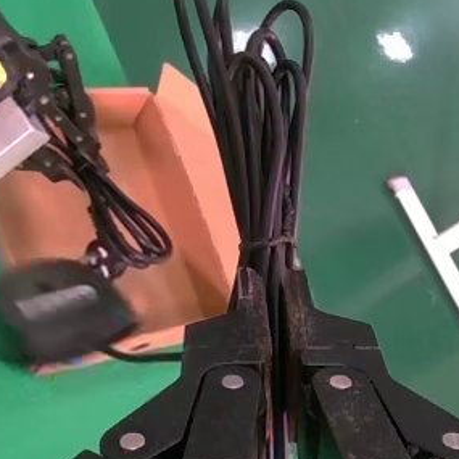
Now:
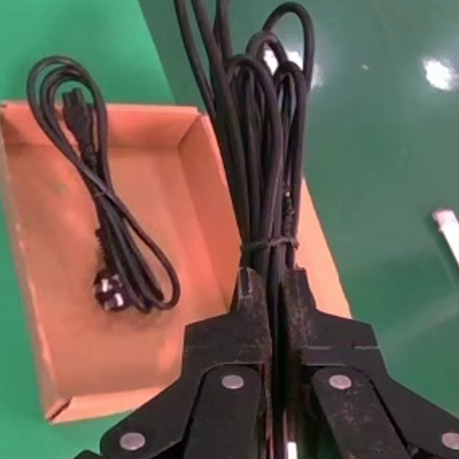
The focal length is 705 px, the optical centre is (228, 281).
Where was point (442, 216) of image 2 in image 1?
[396, 183]
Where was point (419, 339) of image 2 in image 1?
[381, 301]
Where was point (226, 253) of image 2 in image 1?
[183, 219]
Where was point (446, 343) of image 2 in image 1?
[406, 302]
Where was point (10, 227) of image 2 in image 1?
out of view
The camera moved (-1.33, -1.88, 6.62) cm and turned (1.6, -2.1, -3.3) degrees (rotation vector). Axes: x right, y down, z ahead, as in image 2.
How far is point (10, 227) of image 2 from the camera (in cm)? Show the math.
In image 1: out of view, so can't triangulate
Depth ≈ 53.2 cm
